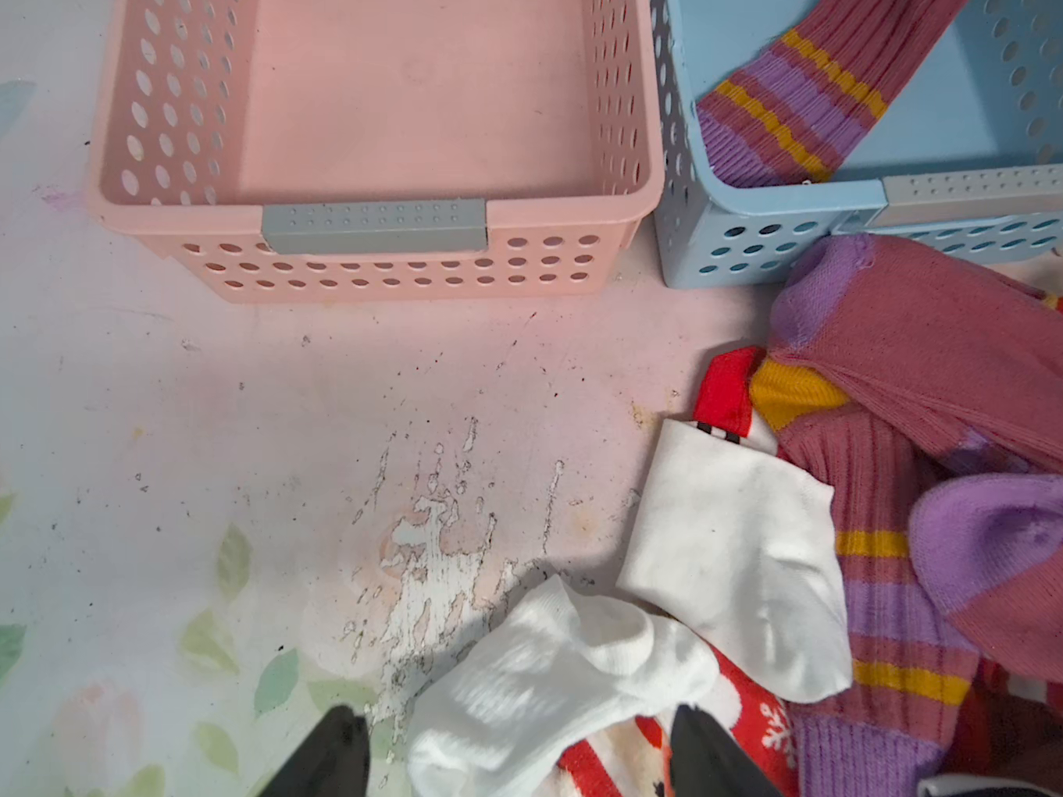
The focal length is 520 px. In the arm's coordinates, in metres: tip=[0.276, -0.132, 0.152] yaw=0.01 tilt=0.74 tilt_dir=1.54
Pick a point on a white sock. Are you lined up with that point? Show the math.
White sock: at (581, 662)
Going straight down, the gripper lands at: (510, 629)
Gap right in the image ~ 0.027 m
Gap up in the image ~ -0.009 m
Image right, in the arm's axes = (cos(yaw), sin(yaw)) = (cos(0.01), sin(0.01)) = (1.000, 0.010)
Image up, in the arm's axes = (-sin(yaw), cos(yaw)) = (-0.010, 1.000)
Move = gap right * image right + gap up * image up = 0.027 * (1.000, 0.010) + (-0.009) * (-0.010, 1.000) = (0.027, -0.009) m
Target = tip + move = (0.276, -0.132) + (0.027, -0.009) = (0.303, -0.141) m
Length of the move = sqrt(0.027**2 + (-0.009)**2) = 0.028 m
Lined up (within 0.02 m)? 0.028 >= 0.02, so no
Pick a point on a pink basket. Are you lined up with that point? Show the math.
Pink basket: at (389, 63)
Going straight down, the gripper lands at: (510, 629)
Gap right in the image ~ -0.070 m
Gap up in the image ~ 0.283 m
Image right, in the arm's axes = (cos(yaw), sin(yaw)) = (cos(0.01), sin(0.01)) = (1.000, 0.010)
Image up, in the arm's axes = (-sin(yaw), cos(yaw)) = (-0.010, 1.000)
Move = gap right * image right + gap up * image up = -0.070 * (1.000, 0.010) + 0.283 * (-0.010, 1.000) = (-0.073, 0.282) m
Target = tip + move = (0.276, -0.132) + (-0.073, 0.282) = (0.203, 0.150) m
Length of the move = sqrt((-0.073)**2 + 0.282**2) = 0.291 m
Lined up (within 0.02 m)? 0.291 >= 0.02, so no
